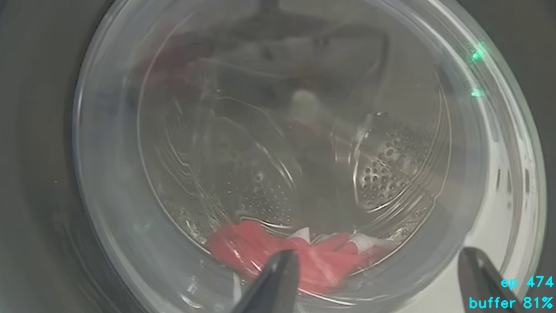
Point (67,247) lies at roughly 346mm from the camera.
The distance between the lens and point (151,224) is 387mm.
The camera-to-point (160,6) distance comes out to 330mm.
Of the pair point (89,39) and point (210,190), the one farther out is point (210,190).
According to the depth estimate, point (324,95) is 377mm from the camera.
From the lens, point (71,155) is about 350mm away.
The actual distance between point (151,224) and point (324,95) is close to 188mm.
